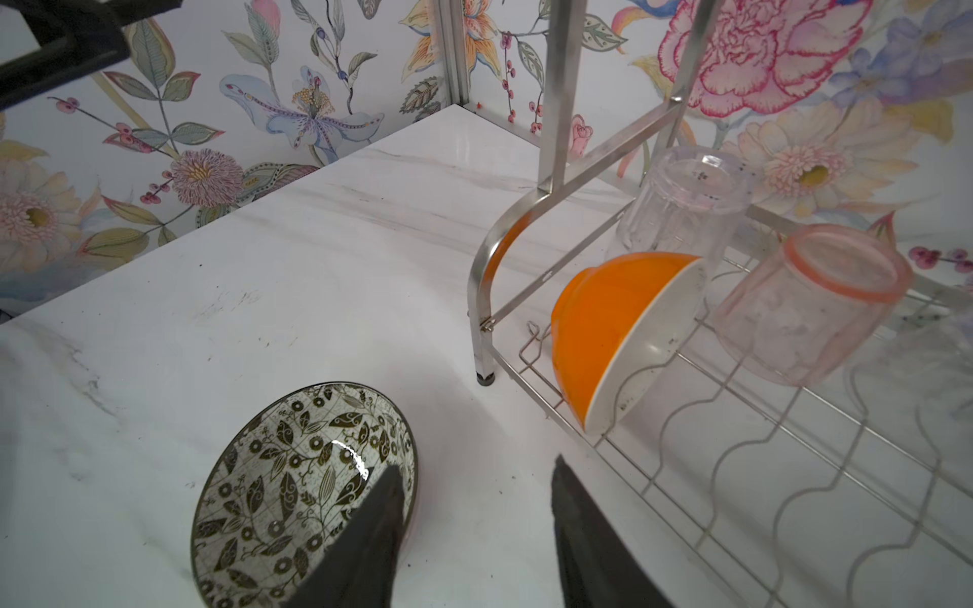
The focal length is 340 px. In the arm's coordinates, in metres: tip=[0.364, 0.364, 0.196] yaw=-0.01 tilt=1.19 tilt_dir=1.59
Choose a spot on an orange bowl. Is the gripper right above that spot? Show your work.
Orange bowl: at (606, 326)
Going straight down, the gripper lands at: (492, 554)
Gap right in the image ~ 0.065 m
Gap up in the image ~ 0.075 m
Image right, in the arm's axes = (cos(yaw), sin(yaw)) = (cos(-0.01), sin(-0.01)) = (1.000, -0.010)
Image up, in the arm's axes = (-sin(yaw), cos(yaw)) = (0.010, 1.000)
Move = gap right * image right + gap up * image up = 0.065 * (1.000, -0.010) + 0.075 * (0.010, 1.000) = (0.066, 0.074) m
New position = tip + move = (0.364, 0.364) + (0.066, 0.074) = (0.430, 0.438) m
Distance to move = sqrt(0.066**2 + 0.074**2) = 0.099 m
Lined up (within 0.02 m)? 0.099 >= 0.02, so no
